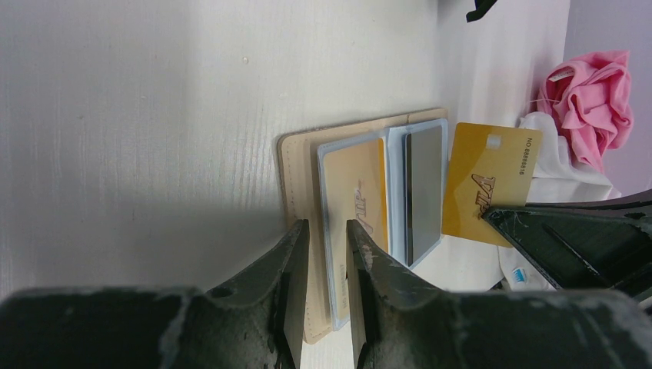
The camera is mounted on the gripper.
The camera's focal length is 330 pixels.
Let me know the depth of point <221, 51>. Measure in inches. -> 4.6 in
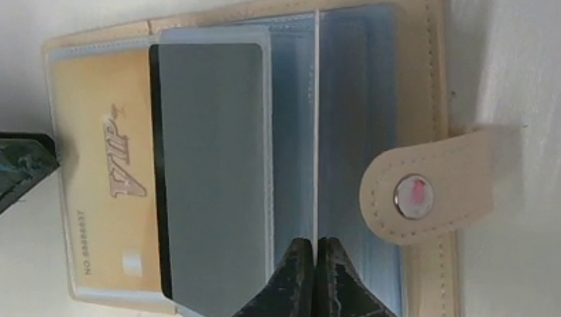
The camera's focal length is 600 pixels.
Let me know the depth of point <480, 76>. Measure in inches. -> 6.3 in
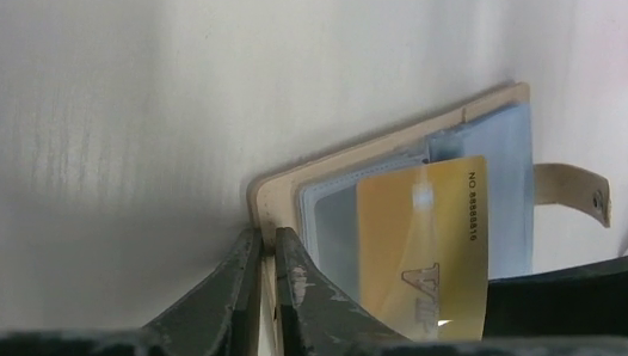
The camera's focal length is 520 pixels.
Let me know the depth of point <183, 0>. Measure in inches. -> 5.0 in
